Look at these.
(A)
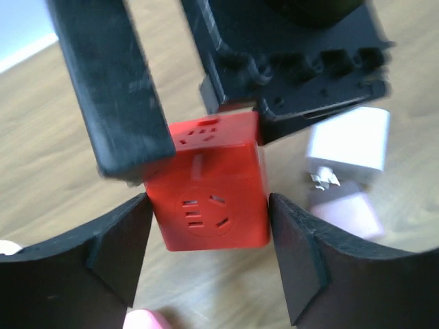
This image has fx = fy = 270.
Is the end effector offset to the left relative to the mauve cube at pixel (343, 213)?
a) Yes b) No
a) Yes

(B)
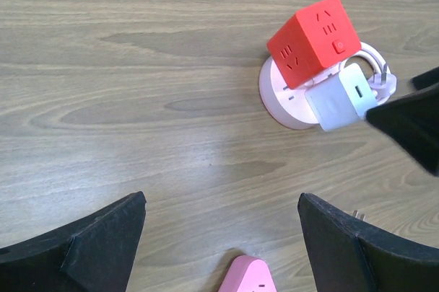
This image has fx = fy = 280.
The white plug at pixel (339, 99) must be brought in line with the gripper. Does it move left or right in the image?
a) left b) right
a) left

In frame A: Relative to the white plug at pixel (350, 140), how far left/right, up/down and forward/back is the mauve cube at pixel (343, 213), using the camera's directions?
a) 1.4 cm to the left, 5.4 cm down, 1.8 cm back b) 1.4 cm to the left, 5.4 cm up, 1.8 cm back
a) 1.4 cm to the left, 5.4 cm down, 1.8 cm back

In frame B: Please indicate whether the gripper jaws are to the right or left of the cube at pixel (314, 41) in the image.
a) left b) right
a) left

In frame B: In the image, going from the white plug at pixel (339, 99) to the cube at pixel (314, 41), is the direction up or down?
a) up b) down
a) up

